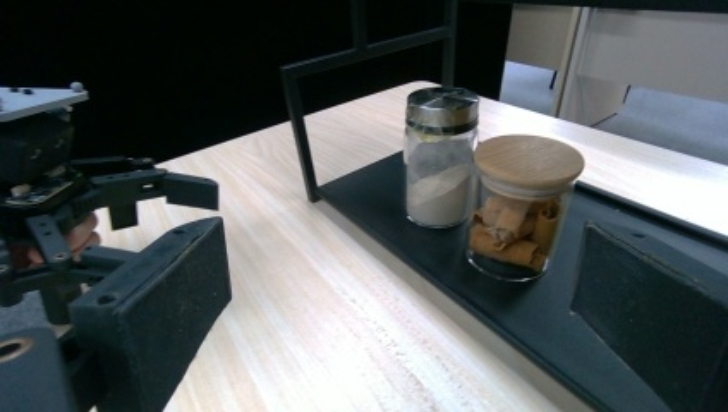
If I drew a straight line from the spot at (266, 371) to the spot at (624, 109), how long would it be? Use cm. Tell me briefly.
roughly 259.8 cm
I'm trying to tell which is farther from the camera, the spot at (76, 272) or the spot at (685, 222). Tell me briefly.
The spot at (685, 222) is deeper.
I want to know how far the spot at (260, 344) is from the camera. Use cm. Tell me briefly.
29.3 cm.
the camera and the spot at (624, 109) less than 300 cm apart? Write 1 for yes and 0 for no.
1
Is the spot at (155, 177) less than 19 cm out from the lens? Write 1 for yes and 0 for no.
0
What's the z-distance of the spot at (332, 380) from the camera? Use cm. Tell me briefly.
It's about 26.5 cm away.
